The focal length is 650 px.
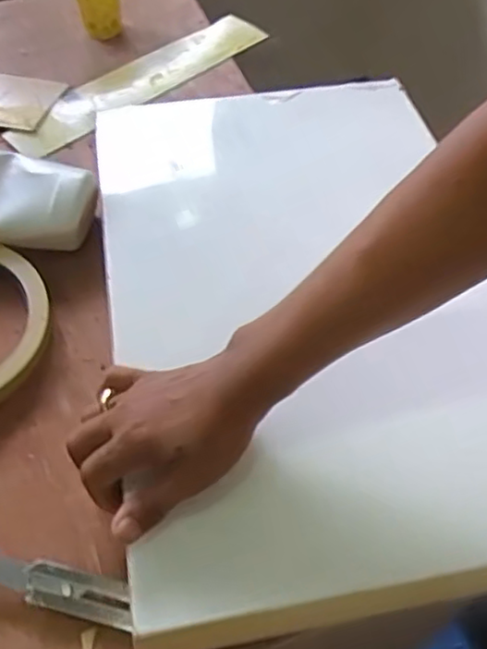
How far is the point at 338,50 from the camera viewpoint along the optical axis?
141.9cm

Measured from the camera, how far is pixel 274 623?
40.4 centimetres

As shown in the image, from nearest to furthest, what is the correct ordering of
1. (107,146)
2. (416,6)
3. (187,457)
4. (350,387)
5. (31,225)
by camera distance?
(187,457) < (350,387) < (31,225) < (107,146) < (416,6)

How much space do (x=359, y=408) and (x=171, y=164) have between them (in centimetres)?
41.4

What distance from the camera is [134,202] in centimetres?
77.5

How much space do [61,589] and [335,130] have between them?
0.594m

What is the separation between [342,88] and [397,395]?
1.437 ft

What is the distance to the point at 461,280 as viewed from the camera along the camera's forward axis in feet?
1.288

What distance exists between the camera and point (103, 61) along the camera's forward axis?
896 mm

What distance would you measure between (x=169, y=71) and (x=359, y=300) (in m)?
0.573

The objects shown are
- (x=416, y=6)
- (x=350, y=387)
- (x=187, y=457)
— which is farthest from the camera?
(x=416, y=6)

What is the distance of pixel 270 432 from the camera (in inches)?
18.82

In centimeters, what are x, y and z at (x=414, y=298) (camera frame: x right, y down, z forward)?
(10.4, -1.6, 39.5)

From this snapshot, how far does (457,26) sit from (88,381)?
134.1 centimetres

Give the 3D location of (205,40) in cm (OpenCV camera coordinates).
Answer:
(-5.1, -38.5, 87.0)

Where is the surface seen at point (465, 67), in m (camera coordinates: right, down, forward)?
(0.533, -0.619, 1.544)

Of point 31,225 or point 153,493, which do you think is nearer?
point 153,493

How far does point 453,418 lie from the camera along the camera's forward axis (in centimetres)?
49.4

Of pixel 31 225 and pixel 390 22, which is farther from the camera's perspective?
pixel 390 22

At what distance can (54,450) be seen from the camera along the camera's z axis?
1.686 ft

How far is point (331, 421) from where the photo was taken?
490 millimetres

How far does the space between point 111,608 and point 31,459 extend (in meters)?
0.133

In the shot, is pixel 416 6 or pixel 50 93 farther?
pixel 416 6
